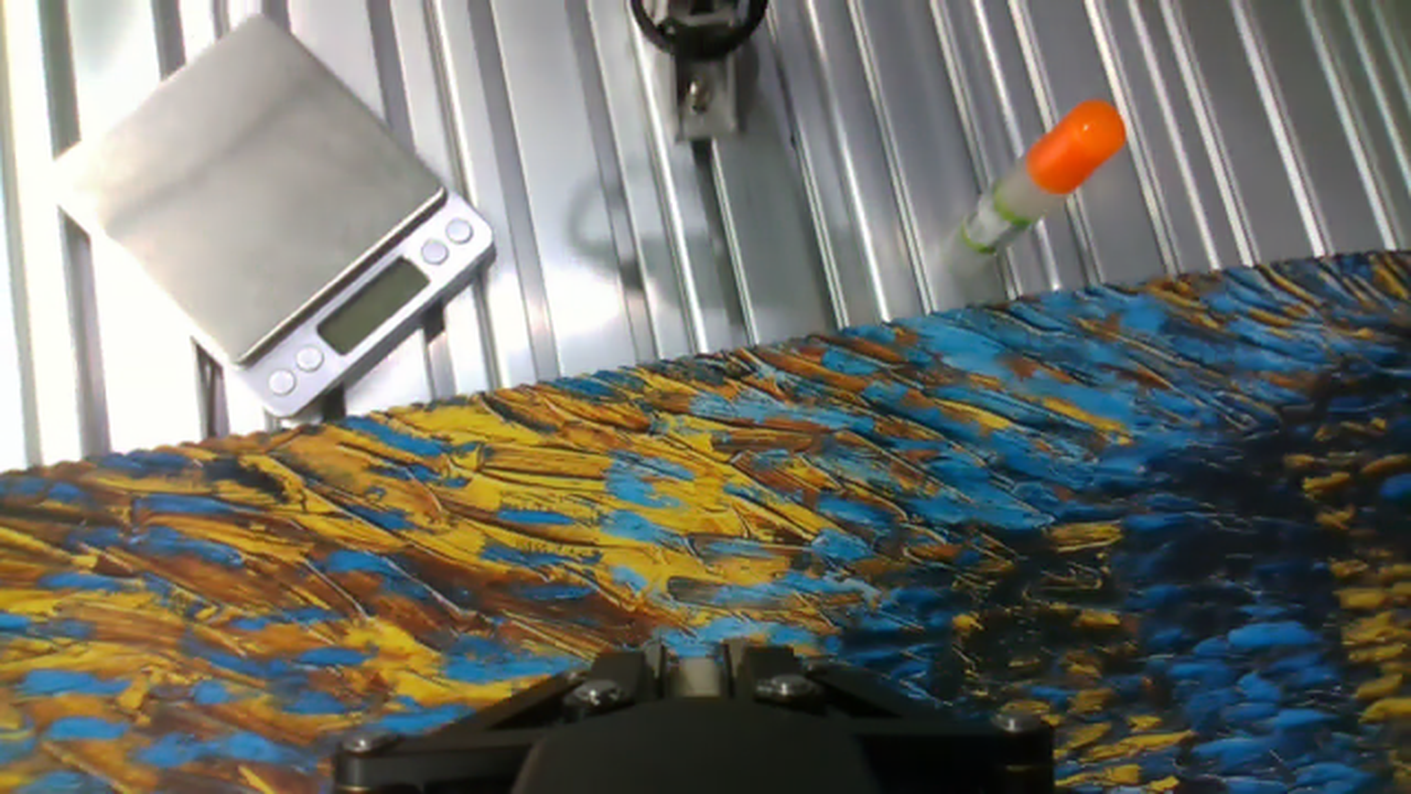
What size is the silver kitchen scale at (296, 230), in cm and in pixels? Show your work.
Actual size: about 12.4 cm
Edge pixels: (153, 92), (399, 339)
Size in pixels = sqrt((399 - 153)^2 + (339 - 92)^2) = 349 px
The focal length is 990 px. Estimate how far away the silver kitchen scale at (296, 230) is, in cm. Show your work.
Depth = focal length * actual size / size in pixels = 990 * 12.4 / 349 = 35.2 cm
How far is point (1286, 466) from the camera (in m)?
0.430
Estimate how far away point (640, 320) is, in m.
0.396
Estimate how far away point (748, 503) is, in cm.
38.5
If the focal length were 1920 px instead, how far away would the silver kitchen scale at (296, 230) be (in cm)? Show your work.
Depth = focal length * actual size / size in pixels = 1920 * 12.4 / 349 = 68.2 cm
